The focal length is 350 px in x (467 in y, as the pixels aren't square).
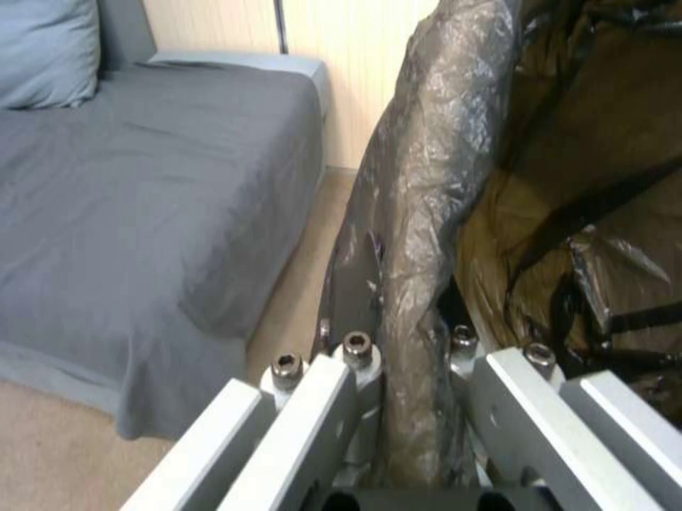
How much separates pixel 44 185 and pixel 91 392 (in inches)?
11.21

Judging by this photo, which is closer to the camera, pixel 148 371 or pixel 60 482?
pixel 148 371

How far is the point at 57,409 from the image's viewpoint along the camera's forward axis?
0.681 m

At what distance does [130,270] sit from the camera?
1.524 feet

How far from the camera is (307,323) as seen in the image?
0.781 metres

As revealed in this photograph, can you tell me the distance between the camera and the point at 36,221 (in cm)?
54.1

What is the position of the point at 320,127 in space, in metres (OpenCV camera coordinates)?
(-0.055, -0.263, 0.905)

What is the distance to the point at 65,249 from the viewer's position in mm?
496

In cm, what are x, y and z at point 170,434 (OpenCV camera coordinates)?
(-24.6, 18.6, 50.6)

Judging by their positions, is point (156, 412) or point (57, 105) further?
point (57, 105)

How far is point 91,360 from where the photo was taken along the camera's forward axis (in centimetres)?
44.7

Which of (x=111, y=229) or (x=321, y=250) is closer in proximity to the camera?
(x=111, y=229)

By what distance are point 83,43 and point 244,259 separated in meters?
0.664

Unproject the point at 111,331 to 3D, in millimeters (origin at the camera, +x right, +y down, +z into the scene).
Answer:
(-278, 62, 423)

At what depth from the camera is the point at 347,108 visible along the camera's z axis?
3.425ft

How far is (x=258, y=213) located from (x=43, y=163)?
426mm

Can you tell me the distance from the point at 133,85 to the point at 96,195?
0.410 metres

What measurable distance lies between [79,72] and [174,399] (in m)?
0.733

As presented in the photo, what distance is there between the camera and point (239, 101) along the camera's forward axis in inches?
31.05

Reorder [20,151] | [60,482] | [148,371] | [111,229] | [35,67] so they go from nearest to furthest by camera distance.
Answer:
[148,371], [111,229], [60,482], [20,151], [35,67]

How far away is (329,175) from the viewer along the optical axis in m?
1.145

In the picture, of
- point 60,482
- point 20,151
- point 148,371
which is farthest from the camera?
point 20,151

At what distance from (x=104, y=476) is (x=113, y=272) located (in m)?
0.314
